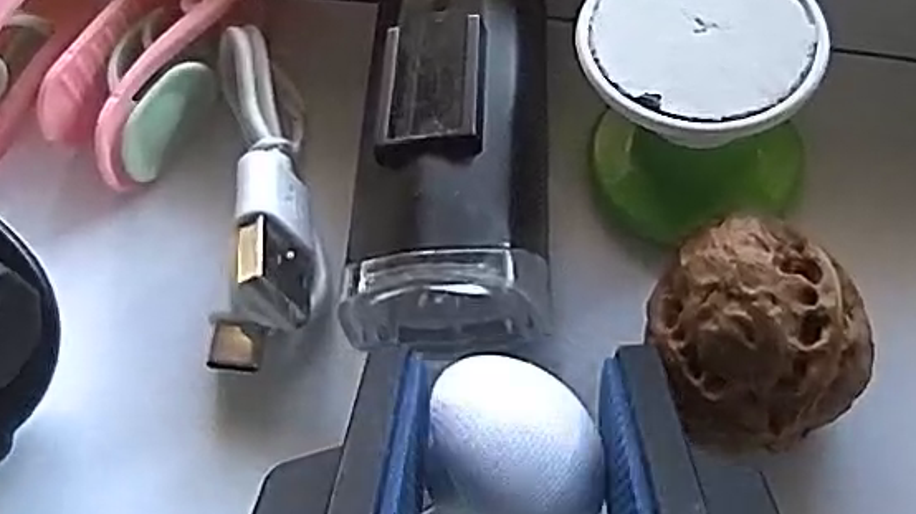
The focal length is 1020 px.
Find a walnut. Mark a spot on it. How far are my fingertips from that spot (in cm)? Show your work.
Where the fingertips would meet: pixel (511, 401), depth ~ 12.9 cm
Walnut: pixel (761, 336), depth ~ 11.1 cm
Forward = object depth - fingertip depth = 11.1 - 12.9 = -1.8 cm
Right of the fingertips ~ 2.8 cm
Down from the fingertips ~ -1.2 cm
Total distance = sqrt(forward**2 + right**2 + down**2) = sqrt((-1.8)**2 + 2.8**2 + (-1.2)**2) = 3.5 cm
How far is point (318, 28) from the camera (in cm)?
18.4
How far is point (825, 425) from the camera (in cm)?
12.8
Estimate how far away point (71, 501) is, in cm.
13.0
